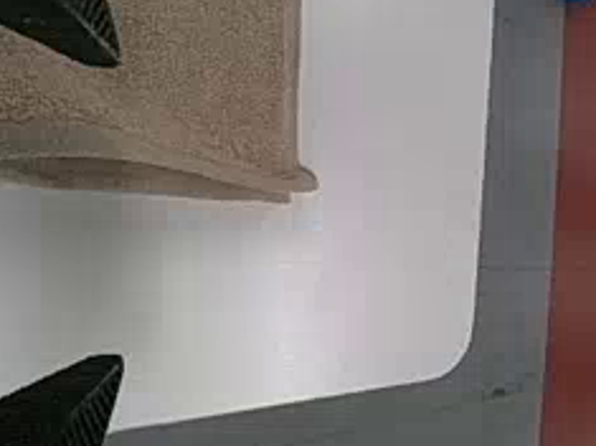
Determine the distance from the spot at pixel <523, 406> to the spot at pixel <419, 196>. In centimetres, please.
180.4 cm
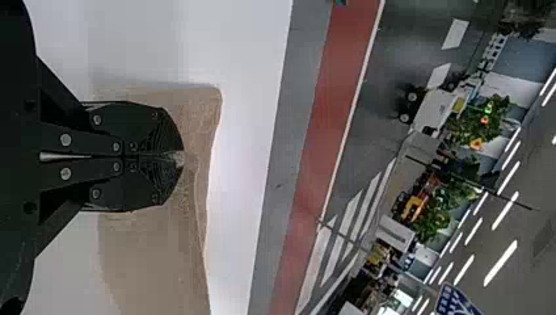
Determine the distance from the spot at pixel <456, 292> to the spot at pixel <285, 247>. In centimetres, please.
187.6 cm
